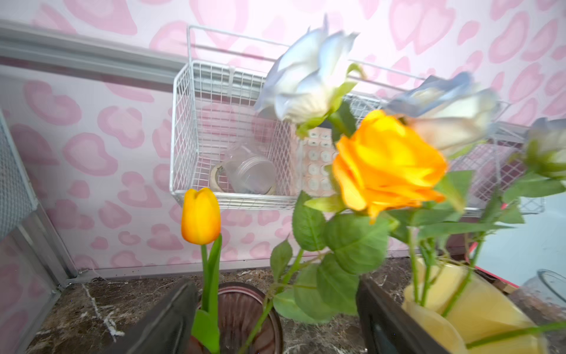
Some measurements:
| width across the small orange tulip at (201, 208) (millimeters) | 29 |
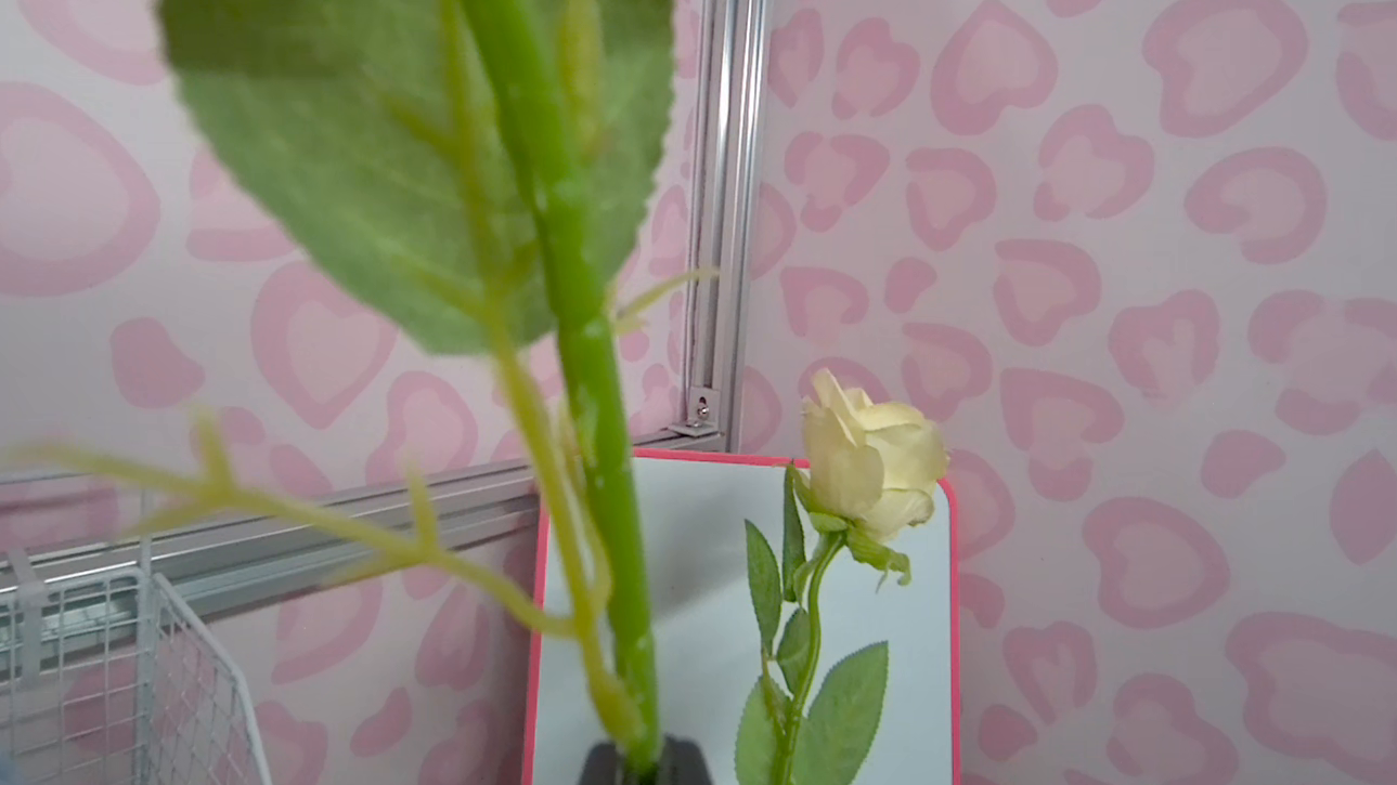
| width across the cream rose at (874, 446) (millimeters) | 56 |
